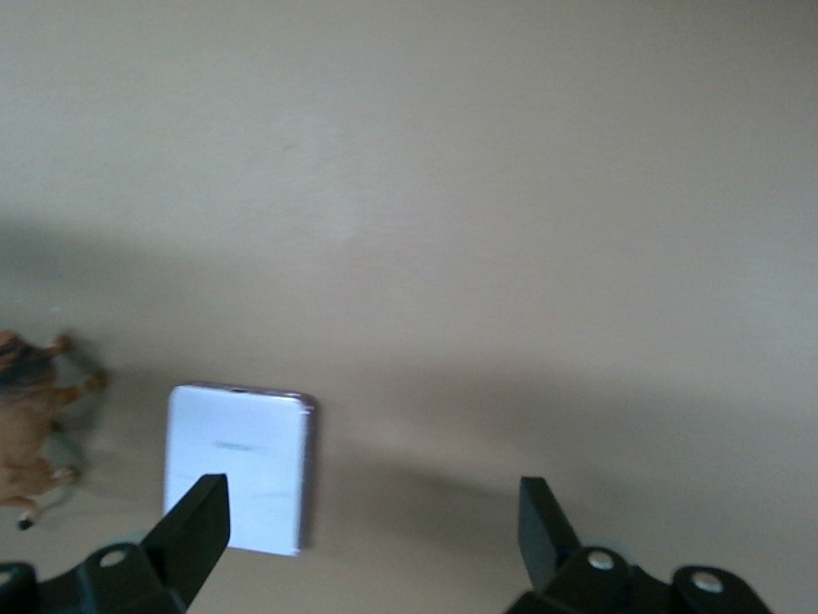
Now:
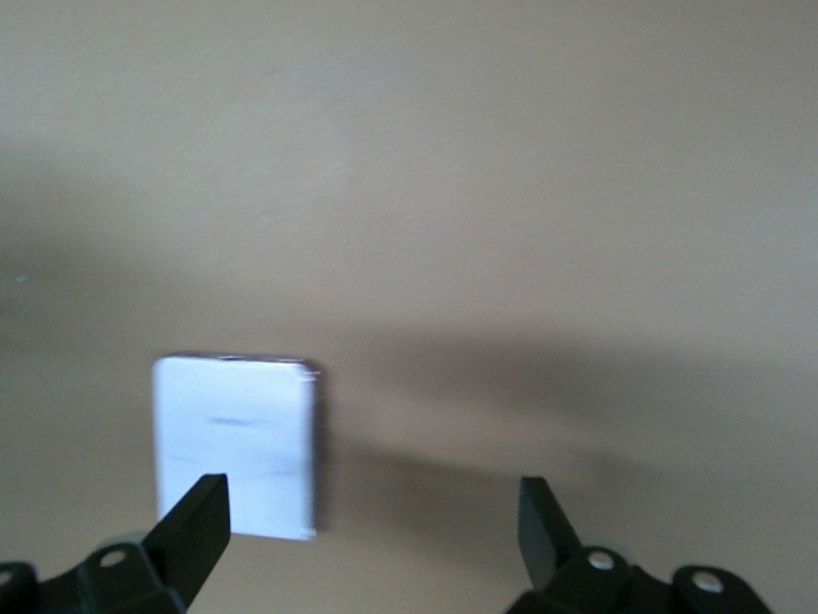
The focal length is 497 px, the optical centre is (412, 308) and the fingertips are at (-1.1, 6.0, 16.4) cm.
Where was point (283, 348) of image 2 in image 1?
[286, 383]
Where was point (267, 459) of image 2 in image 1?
[265, 482]
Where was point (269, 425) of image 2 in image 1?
[268, 451]
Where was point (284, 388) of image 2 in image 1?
[285, 419]
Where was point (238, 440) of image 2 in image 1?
[239, 464]
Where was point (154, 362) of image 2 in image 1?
[169, 390]
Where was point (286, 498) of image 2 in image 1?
[279, 517]
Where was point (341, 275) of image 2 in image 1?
[343, 321]
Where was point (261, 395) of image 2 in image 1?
[264, 424]
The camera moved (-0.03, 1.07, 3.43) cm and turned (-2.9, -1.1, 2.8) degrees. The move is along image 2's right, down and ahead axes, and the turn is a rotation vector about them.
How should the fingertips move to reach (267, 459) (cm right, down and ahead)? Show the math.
Match in image 1: (265, 482)
Lens distortion: small
Corrected for the turn = (265, 482) rotated by (2.9, 1.1, -2.8) degrees = (285, 460)
Parallax in x = 285 - 267 = 18 px
Pixels from centre = 285 - 412 = -127 px
Depth = (focal length · move right - pixels from centre · move ahead) / parallax = (497 · (-0.03) - (-127) · 3.43) / 18 = (-14.91 - (-435.61)) / 18 = 420.7 / 18 = 23.4 cm
Right of the camera = (x - centre x) · depth / focal length = (267 - 412) · 23.4 / 497 = -6.8 cm
Down from the camera = (y - centre y) · depth / focal length = (459 - 308) · 23.4 / 497 = 7.1 cm
Offset = (right, down, depth) - fingertips = (-6.8, 7.1, 23.4) - (-1.1, 6.0, 16.4) = (-5.7, 1.1, 7.0) cm
Between the fingers? no
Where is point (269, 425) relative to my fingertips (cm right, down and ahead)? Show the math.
Match in image 1: (268, 451)
Lens distortion: small
Corrected for the turn = (268, 451) rotated by (2.9, 1.1, -2.8) degrees = (287, 430)
Parallax in x = 287 - 269 = 18 px
Pixels from centre = 287 - 412 = -125 px
Depth = (focal length · move right - pixels from centre · move ahead) / parallax = (497 · (-0.03) - (-125) · 3.43) / 18 = (-14.91 - (-428.75)) / 18 = 413.84 / 18 = 23.0 cm
Right of the camera = (x - centre x) · depth / focal length = (269 - 412) · 23.0 / 497 = -6.6 cm
Down from the camera = (y - centre y) · depth / focal length = (425 - 308) · 23.0 / 497 = 5.4 cm
Offset = (right, down, depth) - fingertips = (-6.6, 5.4, 23.0) - (-1.1, 6.0, 16.4) = (-5.5, -0.6, 6.6) cm
Between the fingers? no
